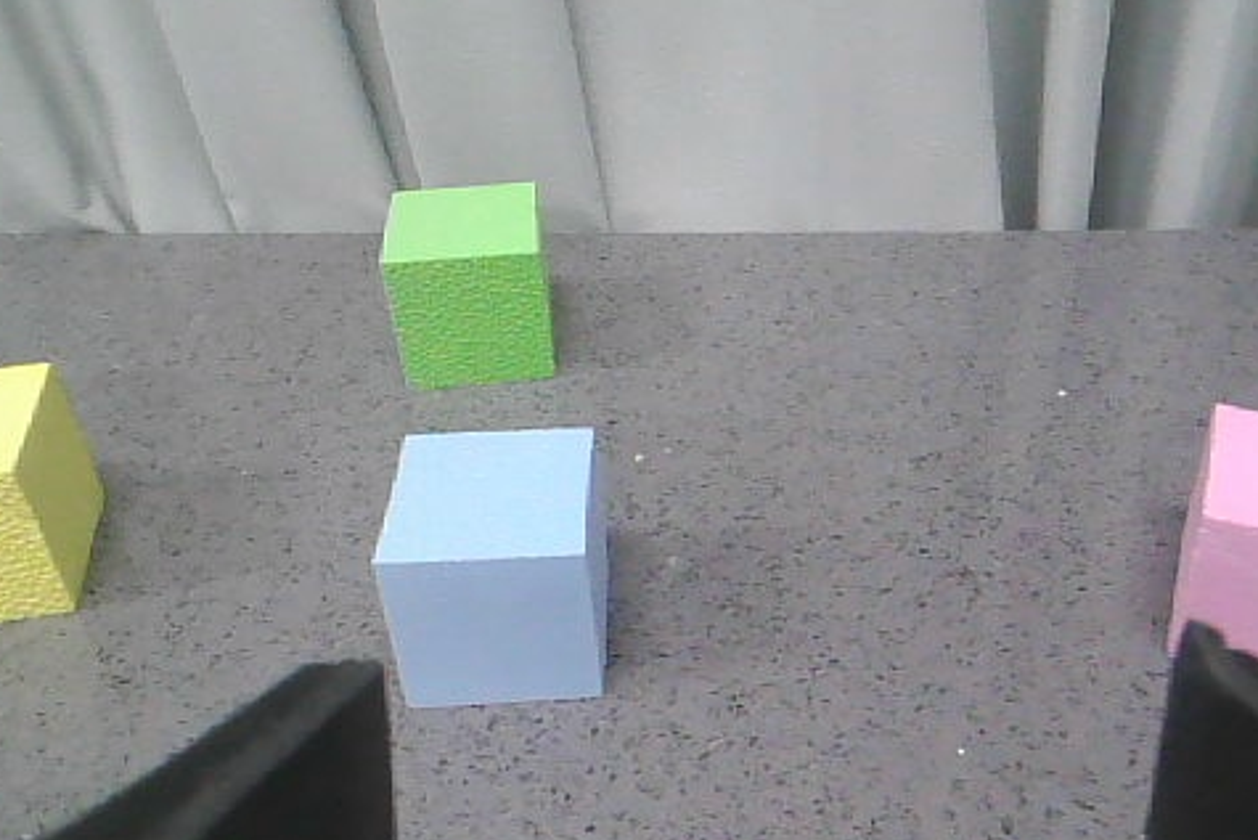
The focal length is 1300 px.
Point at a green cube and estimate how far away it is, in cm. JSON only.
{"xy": [462, 245], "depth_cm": 51.1}
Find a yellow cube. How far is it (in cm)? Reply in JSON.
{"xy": [9, 483], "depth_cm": 40.3}
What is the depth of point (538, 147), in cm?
61.9
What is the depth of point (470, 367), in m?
0.535
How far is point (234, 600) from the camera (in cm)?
44.0
